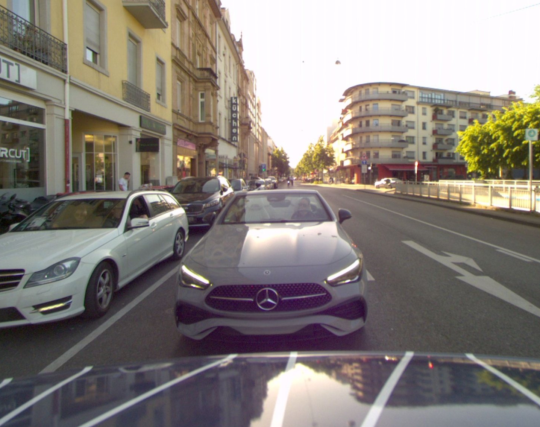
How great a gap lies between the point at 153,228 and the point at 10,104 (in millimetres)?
6019

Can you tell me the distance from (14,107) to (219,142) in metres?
22.9

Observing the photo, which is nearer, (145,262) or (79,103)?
(145,262)

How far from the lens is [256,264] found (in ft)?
10.7

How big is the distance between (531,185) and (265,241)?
103 feet

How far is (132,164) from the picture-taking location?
14.7 metres

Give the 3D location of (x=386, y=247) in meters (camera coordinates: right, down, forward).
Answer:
(2.71, 0.78, 7.84)

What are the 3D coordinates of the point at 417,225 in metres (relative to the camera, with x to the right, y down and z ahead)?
(4.97, 0.39, 11.19)

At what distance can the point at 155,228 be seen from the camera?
5989mm

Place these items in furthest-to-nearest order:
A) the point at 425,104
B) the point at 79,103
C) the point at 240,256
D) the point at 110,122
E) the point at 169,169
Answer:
the point at 425,104
the point at 169,169
the point at 110,122
the point at 79,103
the point at 240,256

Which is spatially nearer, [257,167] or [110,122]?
[110,122]

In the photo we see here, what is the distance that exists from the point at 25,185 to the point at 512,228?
15499 millimetres

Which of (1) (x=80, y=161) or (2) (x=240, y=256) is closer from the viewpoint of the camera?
(2) (x=240, y=256)

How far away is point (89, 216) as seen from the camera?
5.35m

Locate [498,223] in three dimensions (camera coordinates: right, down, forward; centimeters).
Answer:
(824, 36, 1183)

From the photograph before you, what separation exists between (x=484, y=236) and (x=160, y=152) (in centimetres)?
1524

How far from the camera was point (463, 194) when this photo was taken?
16.7m

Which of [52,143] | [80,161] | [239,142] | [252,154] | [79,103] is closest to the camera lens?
[52,143]

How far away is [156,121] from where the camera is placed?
16.8 metres

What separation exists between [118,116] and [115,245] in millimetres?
10355

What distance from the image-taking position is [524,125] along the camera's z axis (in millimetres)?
25920

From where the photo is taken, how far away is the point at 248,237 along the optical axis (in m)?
4.27

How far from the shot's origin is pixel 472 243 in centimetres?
819
